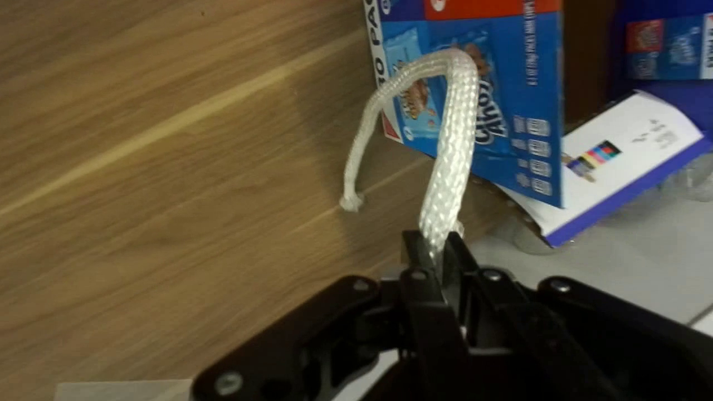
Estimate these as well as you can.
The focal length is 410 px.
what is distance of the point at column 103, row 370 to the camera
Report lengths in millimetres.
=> 437mm
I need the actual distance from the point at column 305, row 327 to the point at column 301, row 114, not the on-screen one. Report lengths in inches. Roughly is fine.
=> 13in
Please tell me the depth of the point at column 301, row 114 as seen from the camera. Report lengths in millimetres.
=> 408mm
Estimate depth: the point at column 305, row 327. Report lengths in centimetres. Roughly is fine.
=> 10cm
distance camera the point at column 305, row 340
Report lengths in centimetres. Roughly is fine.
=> 10cm
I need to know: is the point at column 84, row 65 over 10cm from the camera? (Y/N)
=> Y
